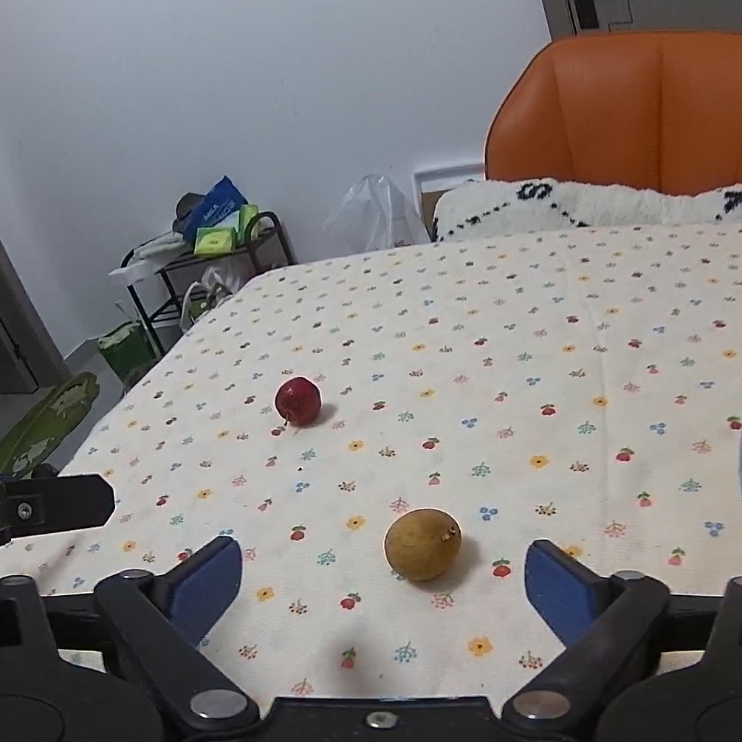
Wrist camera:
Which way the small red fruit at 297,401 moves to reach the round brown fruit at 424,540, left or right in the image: right.
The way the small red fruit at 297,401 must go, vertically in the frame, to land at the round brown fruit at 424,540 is down.
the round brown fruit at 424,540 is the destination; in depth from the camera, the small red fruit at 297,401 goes closer
